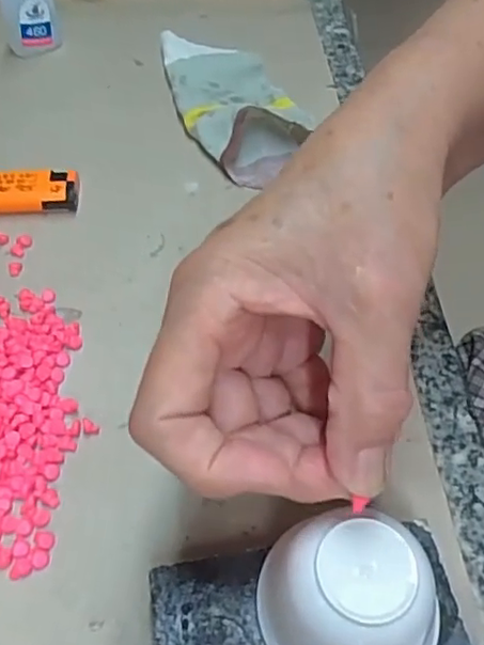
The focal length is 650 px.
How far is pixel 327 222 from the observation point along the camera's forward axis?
0.177 meters

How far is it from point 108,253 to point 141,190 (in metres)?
0.047

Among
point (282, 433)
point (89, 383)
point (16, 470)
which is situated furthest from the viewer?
point (89, 383)

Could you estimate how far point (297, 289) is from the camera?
0.181 metres

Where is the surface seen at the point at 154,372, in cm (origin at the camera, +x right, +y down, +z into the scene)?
(-2.4, 1.3, 17.6)

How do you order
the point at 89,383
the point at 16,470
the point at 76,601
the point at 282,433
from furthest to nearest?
the point at 89,383, the point at 16,470, the point at 76,601, the point at 282,433

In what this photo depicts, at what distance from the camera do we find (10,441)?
0.259 m

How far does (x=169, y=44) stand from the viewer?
422 millimetres

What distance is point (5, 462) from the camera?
255 millimetres

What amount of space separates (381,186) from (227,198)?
185mm

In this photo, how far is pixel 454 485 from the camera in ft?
0.875

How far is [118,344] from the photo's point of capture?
29.5cm

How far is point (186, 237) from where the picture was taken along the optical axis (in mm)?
335

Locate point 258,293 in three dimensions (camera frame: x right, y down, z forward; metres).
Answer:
(0.004, -0.008, 0.178)

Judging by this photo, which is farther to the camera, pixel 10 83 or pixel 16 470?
pixel 10 83

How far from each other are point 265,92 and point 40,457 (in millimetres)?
264

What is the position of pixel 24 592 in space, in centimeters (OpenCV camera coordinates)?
(-7.6, 9.4, 23.0)

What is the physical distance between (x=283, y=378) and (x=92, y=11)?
378 millimetres

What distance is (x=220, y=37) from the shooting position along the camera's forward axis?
44.6 centimetres

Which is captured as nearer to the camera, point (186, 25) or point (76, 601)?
point (76, 601)

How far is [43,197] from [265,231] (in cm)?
19.6

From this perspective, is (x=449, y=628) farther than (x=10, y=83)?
No
